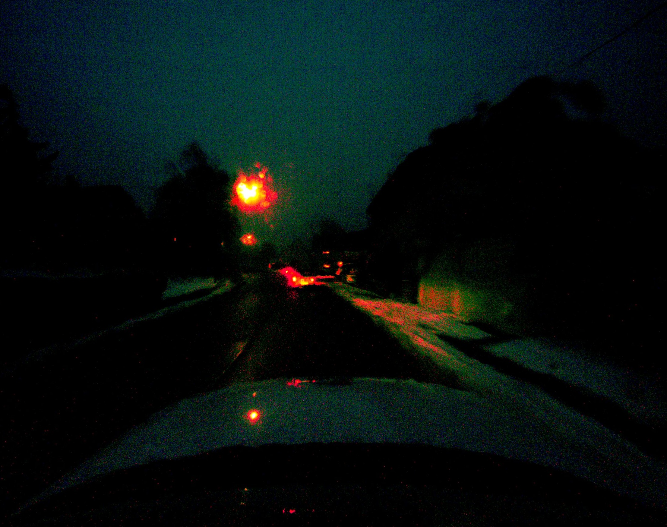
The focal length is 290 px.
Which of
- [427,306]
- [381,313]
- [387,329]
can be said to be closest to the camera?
[387,329]

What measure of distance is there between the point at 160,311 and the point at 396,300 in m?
8.87

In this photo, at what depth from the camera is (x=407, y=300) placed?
1160 cm

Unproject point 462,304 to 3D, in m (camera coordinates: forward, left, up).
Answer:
(8.51, -3.71, -1.17)

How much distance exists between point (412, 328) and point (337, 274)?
74.3 feet

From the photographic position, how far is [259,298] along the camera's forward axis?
571 inches

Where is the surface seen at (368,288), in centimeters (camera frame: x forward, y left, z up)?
(1768, -213, -151)

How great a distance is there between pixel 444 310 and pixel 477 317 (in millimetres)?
1345

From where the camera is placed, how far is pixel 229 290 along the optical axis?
60.7 feet

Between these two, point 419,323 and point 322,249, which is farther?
point 322,249

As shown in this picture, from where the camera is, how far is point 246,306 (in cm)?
1181

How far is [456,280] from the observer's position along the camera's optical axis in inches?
344

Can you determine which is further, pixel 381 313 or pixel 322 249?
pixel 322 249

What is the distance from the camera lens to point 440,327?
726cm

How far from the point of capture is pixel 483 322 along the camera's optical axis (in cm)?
748

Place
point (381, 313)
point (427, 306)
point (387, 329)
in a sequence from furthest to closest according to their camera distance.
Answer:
point (427, 306) > point (381, 313) > point (387, 329)

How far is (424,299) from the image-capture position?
444 inches

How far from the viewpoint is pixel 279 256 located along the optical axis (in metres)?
72.8

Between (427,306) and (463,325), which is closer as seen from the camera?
(463,325)

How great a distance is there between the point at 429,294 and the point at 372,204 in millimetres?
13405

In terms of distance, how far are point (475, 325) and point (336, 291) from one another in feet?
35.0

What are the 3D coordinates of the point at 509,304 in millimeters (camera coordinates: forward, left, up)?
(6584, -3891, -891)

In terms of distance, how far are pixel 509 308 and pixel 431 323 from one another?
6.01 ft
